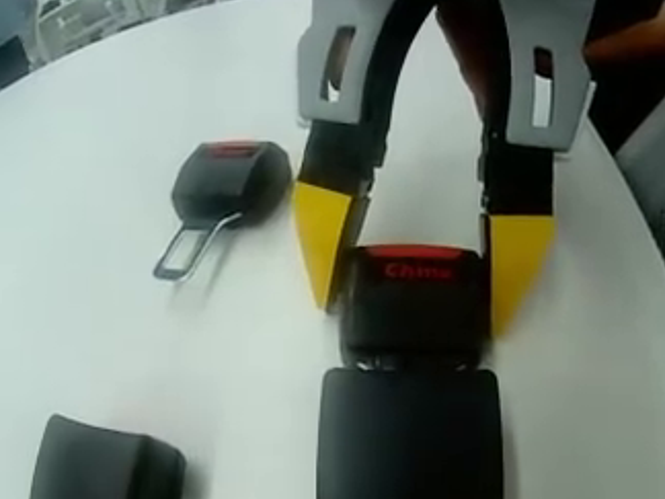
Q: i need the depth for the spot at (251, 337)
A: About 6.6 inches
Q: From the camera's viewpoint, is the spot at (255, 360) closer in than the spot at (278, 130)? Write 1 for yes and 0 for no.
A: 1
Q: Given the spot at (635, 432) and the spot at (187, 33), return the one farther from the camera.
A: The spot at (187, 33)
